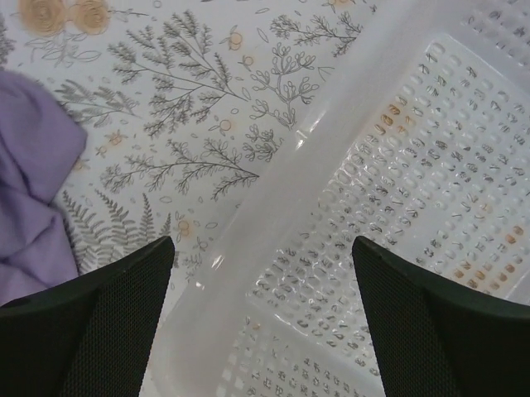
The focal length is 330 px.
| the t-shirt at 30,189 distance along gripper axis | 0.097 m |
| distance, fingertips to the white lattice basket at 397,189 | 0.167 m |
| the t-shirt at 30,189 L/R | left |
